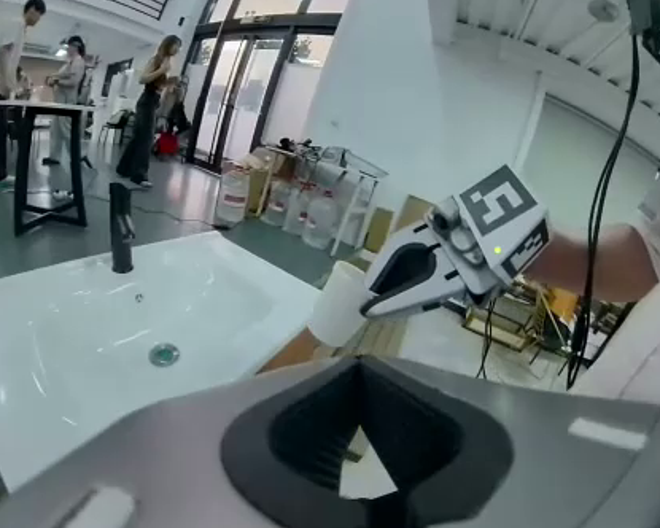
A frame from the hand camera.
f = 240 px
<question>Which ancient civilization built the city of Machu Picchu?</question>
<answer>The Inca</answer>
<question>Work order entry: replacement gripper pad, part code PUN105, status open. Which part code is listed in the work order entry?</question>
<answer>The part code listed is PUN105.</answer>
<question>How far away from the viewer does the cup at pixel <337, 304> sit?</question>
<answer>0.24 meters</answer>
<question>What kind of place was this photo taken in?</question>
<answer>It was taken indoors in a bright, open workspace with white walls and glass doors.</answer>
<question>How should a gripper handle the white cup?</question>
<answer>It should hold the cup gently but securely by its sides and keep it upright.</answer>
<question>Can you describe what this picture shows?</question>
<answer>A gripper with black-and-white square markers holds a white cup beside a white sink, with people and large clear bottles in the background of a bright room.</answer>
